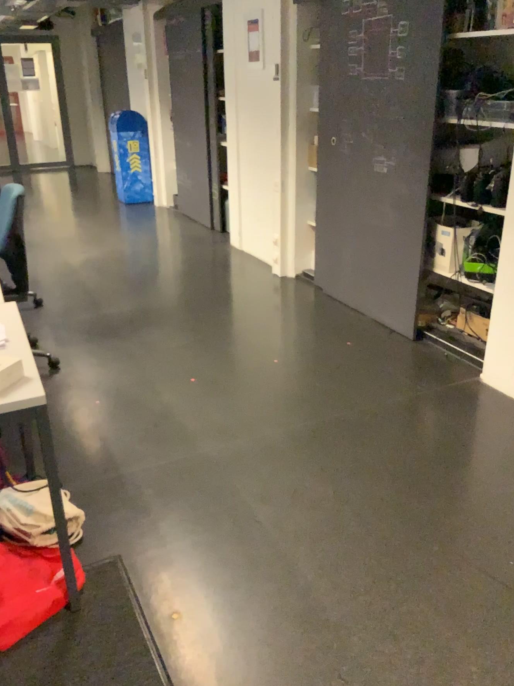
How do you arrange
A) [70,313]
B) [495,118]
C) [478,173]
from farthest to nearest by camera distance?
[70,313] > [478,173] > [495,118]

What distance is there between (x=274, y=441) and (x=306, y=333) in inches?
48.5

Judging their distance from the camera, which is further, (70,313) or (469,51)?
(70,313)

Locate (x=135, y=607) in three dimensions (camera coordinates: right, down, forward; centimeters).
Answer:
(-36, 79, 186)

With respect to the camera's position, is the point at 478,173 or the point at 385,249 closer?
the point at 478,173

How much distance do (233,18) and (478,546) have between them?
13.3 feet

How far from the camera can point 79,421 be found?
290 centimetres

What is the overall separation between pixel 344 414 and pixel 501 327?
0.88 metres

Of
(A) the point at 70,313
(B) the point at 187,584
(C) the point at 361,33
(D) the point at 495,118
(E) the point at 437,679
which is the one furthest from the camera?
(A) the point at 70,313

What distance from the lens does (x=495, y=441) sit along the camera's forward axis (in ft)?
8.74

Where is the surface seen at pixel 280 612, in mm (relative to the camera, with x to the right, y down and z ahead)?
(69, 795, 1838)

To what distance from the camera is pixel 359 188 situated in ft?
12.7

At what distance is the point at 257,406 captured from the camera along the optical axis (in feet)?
9.87

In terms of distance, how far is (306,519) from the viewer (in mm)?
2228

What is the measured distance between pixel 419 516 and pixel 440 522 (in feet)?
0.24

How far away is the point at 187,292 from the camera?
457cm

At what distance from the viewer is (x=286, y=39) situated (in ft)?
14.1

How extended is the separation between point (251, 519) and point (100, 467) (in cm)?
71

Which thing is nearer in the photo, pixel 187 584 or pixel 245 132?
pixel 187 584

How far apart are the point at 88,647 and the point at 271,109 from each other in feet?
12.7

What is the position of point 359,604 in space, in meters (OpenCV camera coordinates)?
(0.30, 0.78, 1.86)

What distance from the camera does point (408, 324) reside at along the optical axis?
3.69 m

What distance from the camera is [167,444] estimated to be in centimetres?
270
